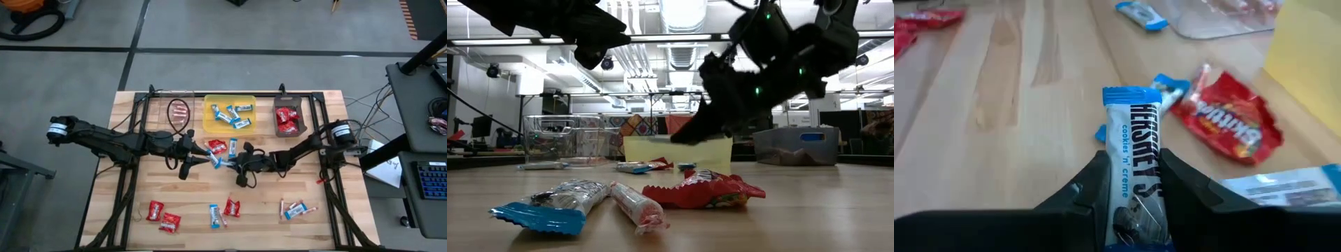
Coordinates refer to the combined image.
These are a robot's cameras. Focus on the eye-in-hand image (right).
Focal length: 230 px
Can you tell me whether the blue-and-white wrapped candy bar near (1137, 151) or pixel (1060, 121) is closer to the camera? The blue-and-white wrapped candy bar near (1137, 151).
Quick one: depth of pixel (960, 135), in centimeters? ~18.1 cm.
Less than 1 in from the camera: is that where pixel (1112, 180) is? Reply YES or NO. NO.
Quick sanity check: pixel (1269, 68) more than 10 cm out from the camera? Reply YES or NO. YES.
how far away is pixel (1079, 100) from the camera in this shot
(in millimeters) ~206 mm.
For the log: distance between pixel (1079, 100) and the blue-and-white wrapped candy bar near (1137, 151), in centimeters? ~12.2 cm.
